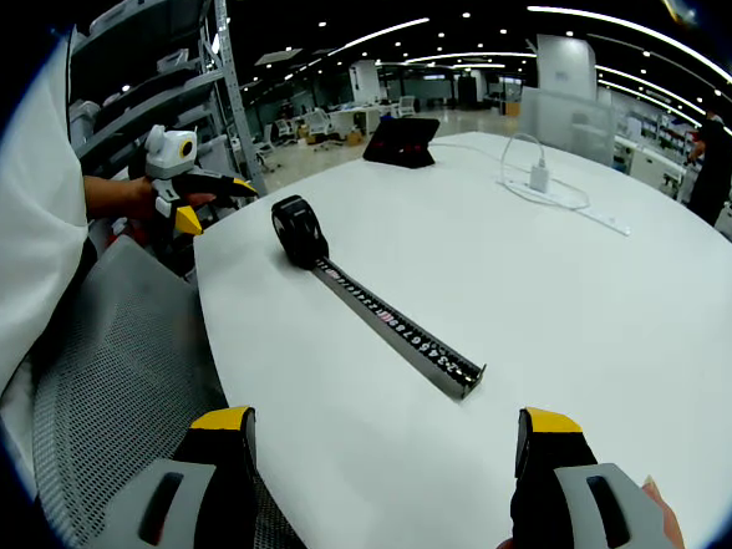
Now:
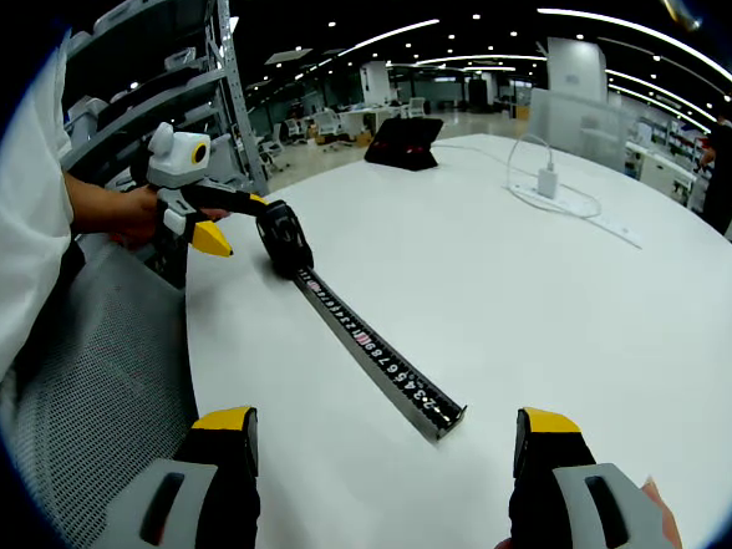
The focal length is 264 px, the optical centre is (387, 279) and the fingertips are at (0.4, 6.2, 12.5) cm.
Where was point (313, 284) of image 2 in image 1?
[331, 272]
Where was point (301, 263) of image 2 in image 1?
[318, 253]
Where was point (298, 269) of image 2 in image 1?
[315, 259]
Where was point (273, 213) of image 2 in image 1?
[291, 207]
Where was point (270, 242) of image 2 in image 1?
[287, 234]
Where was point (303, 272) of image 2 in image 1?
[320, 261]
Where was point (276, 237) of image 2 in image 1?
[296, 229]
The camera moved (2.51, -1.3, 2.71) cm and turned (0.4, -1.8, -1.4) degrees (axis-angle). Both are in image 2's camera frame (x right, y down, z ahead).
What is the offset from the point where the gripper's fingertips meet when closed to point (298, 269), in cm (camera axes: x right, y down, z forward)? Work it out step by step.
Match in image 1: (315, 259)
Lens distortion: too large to triangulate
Estimated depth: about 30.3 cm
Right of the camera: about -10.7 cm
Down from the camera: about -1.2 cm
From the fingertips = (right, down, depth) - fingertips = (-10.7, -1.2, 30.3) - (0.4, 6.2, 12.5) = (-11.1, -7.4, 17.8) cm
Is that point where the fingertips would close? no
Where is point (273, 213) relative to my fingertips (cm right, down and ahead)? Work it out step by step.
Match in image 1: (291, 207)
Lens distortion: too large to triangulate
Estimated depth: about 28.5 cm
Right of the camera: about -13.5 cm
Down from the camera: about -7.9 cm
From the fingertips = (right, down, depth) - fingertips = (-13.5, -7.9, 28.5) - (0.4, 6.2, 12.5) = (-13.9, -14.1, 16.0) cm
Is that point where the fingertips would close? no
